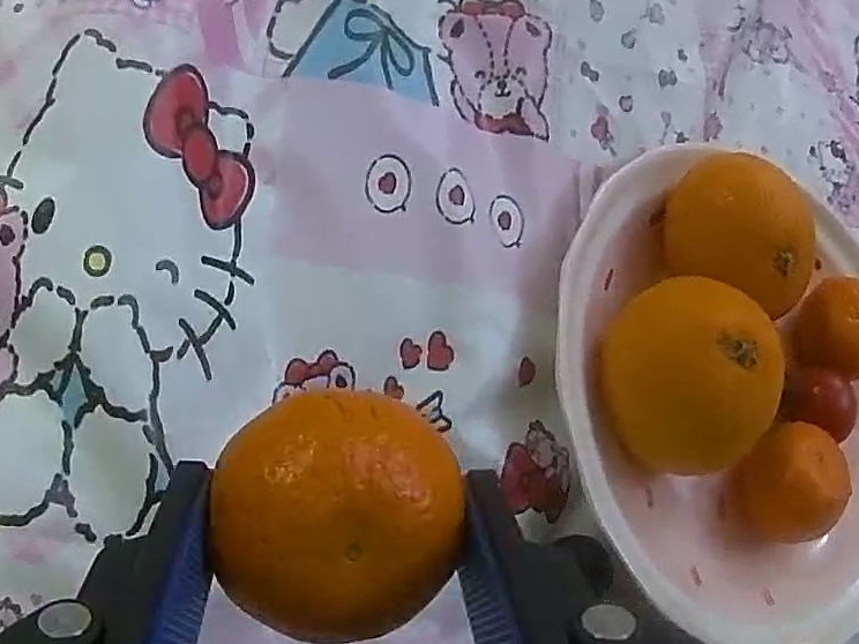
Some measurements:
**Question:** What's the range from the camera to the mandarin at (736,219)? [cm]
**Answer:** 21 centimeters

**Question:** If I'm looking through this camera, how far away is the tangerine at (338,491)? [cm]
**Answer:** 10 centimeters

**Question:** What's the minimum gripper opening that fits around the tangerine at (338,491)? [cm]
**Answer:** 4 centimeters

